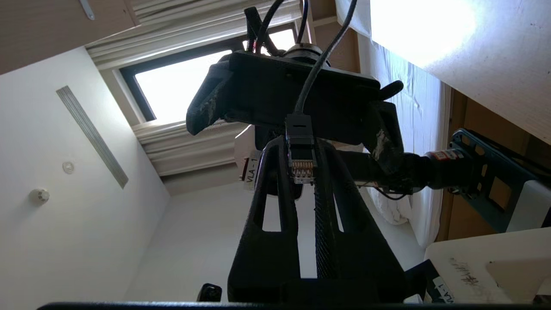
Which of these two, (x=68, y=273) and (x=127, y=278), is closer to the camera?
(x=68, y=273)

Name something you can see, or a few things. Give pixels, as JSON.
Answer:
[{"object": "plug", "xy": [301, 165]}]

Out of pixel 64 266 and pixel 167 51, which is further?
pixel 167 51

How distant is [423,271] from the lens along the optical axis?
0.354 metres

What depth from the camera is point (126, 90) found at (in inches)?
106.77

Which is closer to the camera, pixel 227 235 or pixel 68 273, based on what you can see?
pixel 68 273

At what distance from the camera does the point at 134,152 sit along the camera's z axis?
2779 millimetres

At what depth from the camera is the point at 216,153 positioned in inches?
126.19

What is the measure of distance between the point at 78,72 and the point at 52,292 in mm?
1589

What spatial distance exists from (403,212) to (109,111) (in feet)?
8.951

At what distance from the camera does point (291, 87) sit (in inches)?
7.61

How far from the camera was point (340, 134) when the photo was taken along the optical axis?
0.204m

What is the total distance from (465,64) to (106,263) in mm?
2515

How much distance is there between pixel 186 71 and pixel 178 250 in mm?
1735

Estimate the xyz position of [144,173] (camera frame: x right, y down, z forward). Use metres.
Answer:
(-1.376, 0.182, 2.865)

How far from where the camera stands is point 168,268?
7.992 feet

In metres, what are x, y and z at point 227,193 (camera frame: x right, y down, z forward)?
(-0.593, 0.437, 3.264)

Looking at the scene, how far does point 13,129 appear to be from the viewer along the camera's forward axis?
5.294ft
